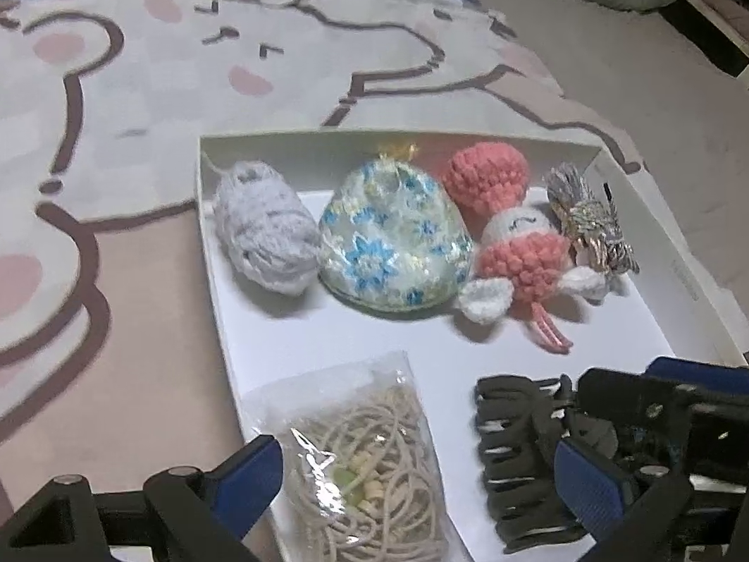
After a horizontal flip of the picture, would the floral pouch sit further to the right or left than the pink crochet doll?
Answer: Right
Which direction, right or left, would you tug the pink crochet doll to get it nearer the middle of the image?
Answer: Left
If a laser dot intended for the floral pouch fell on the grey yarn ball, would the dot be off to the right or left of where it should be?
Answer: Left
